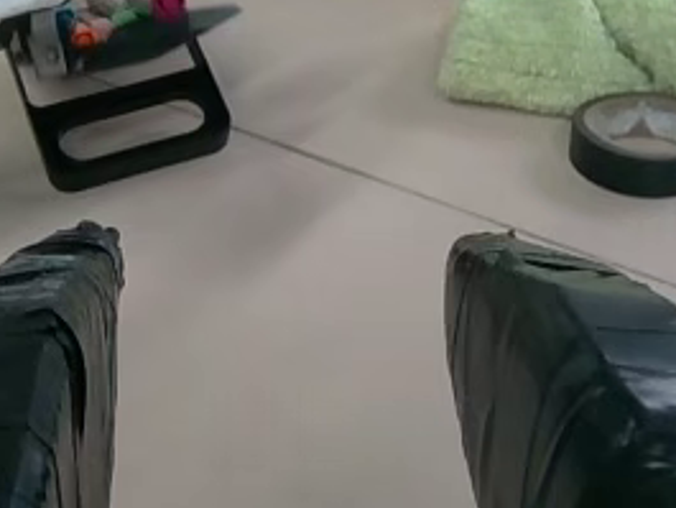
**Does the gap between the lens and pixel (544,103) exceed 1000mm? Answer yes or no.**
No.

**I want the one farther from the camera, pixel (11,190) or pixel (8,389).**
Pixel (11,190).

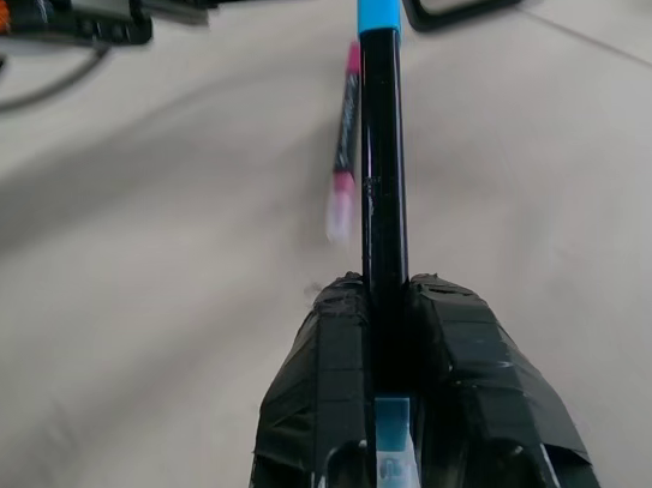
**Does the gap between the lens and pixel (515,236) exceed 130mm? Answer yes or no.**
Yes.

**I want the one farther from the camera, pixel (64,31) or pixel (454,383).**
Pixel (64,31).

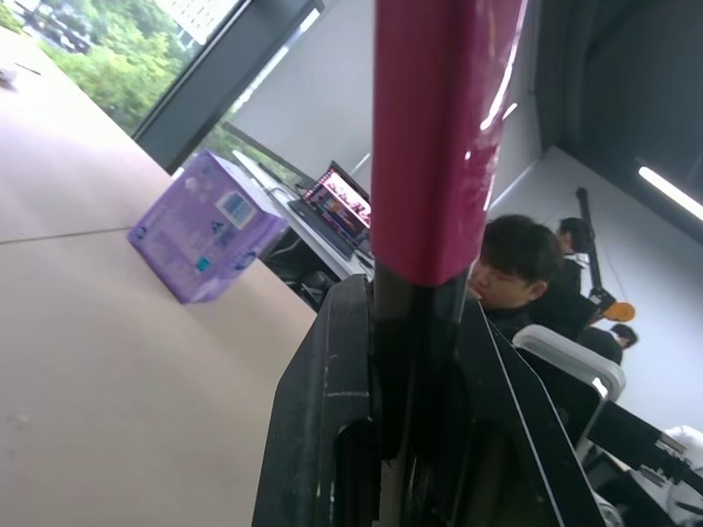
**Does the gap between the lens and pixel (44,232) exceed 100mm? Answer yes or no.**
Yes.

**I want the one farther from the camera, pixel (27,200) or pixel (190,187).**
Pixel (190,187).

